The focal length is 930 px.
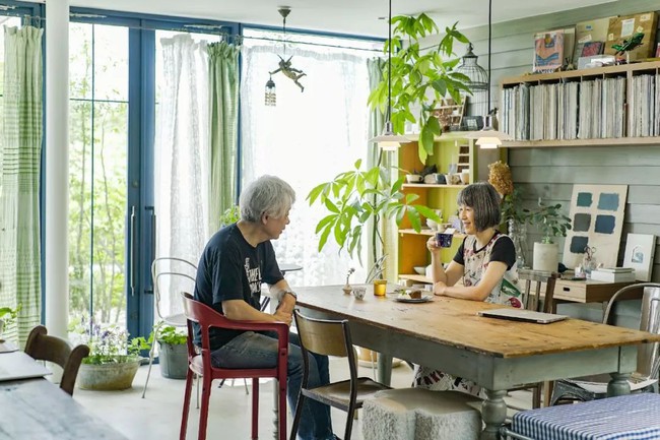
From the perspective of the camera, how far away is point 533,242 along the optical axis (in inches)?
258

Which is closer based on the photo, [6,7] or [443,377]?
[443,377]

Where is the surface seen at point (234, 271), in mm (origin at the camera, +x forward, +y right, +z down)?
(4145, -429, 231)

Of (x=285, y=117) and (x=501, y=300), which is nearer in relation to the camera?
(x=501, y=300)

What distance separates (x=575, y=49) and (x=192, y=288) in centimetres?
321

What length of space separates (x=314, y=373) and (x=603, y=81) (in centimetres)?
272

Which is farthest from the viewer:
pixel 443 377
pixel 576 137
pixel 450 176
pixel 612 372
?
pixel 450 176

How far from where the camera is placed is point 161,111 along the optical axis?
22.2ft

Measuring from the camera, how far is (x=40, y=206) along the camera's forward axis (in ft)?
21.1

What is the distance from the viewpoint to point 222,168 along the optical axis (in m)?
6.93

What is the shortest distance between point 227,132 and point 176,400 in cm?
212

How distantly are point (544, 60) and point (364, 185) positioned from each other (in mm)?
1598

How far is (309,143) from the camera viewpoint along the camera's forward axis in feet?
24.4

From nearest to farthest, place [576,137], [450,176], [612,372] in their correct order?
[612,372]
[576,137]
[450,176]

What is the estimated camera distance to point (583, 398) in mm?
4375

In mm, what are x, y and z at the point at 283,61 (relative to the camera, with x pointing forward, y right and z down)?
(6668, -332, -1138)

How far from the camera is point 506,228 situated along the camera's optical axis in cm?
657

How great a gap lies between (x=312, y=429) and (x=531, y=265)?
266 cm

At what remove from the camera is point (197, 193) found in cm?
687

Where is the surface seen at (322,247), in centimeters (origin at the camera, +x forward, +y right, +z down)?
(694, -6, 20)

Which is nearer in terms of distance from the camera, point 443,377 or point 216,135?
point 443,377

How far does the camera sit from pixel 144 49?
6.80 meters

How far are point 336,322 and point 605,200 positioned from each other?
2.92 meters
